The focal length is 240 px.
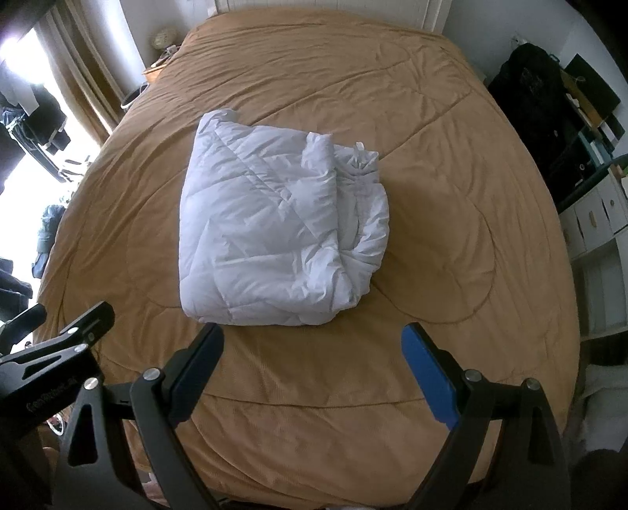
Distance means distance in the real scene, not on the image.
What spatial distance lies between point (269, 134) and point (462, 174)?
44.1 cm

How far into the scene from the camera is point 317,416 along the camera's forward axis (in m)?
0.31

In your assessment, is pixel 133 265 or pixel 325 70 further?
pixel 325 70

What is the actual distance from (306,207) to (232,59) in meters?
0.86

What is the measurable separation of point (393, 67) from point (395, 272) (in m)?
0.81

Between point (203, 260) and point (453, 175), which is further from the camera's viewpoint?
point (453, 175)

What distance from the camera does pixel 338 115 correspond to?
530mm

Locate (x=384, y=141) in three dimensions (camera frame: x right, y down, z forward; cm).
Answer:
(17.1, -27.3, 49.4)

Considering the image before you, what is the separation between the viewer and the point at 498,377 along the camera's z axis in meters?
0.32

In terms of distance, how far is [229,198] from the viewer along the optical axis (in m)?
0.31

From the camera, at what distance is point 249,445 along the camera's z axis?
0.29 metres

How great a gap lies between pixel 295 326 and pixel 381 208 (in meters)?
0.22

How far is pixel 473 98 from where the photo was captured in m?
0.61

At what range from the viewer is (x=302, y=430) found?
30.4 cm

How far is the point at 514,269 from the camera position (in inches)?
15.28

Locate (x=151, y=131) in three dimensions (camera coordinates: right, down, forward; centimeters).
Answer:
(-46.5, -37.4, 52.2)

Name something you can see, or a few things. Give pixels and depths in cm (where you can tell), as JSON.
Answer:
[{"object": "brown bedspread", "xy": [451, 219], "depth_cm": 42.3}, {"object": "white headboard", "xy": [382, 9]}, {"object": "white quilted padded garment", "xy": [271, 232], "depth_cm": 29.9}]

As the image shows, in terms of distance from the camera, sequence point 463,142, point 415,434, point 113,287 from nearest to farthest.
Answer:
point 415,434, point 113,287, point 463,142
